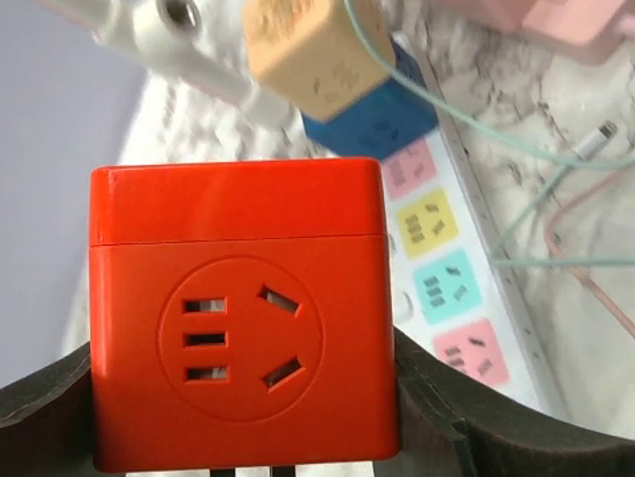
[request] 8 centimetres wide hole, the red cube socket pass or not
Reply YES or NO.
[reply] YES.
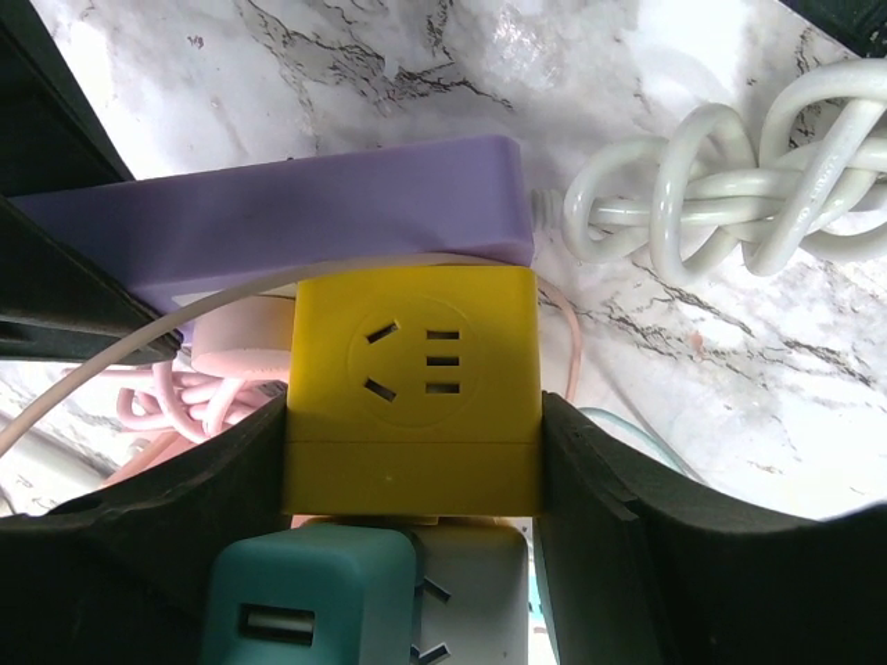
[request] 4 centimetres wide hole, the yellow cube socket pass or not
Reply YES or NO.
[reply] NO.
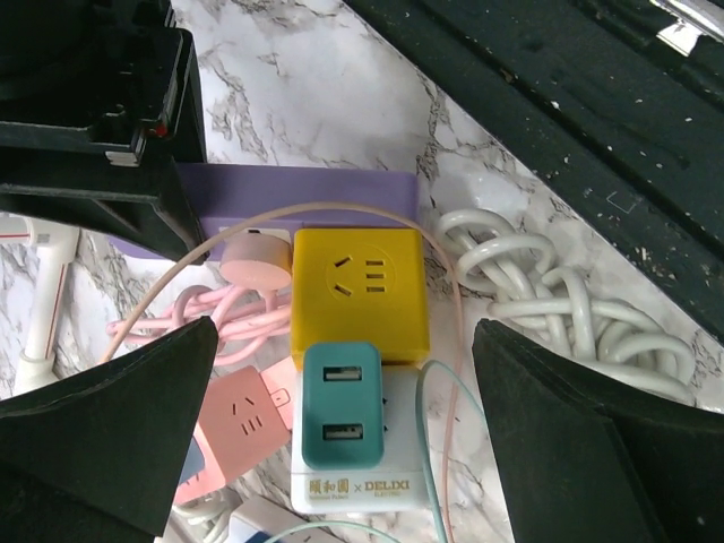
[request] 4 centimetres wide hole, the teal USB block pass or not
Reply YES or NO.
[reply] YES.
